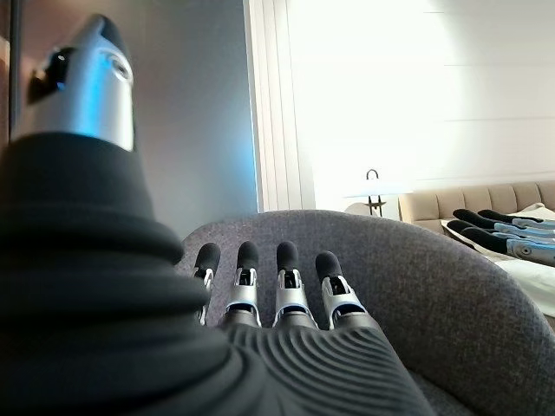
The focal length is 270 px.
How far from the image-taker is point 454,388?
51.9cm

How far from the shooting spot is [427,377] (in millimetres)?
569

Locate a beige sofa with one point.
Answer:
(486, 204)
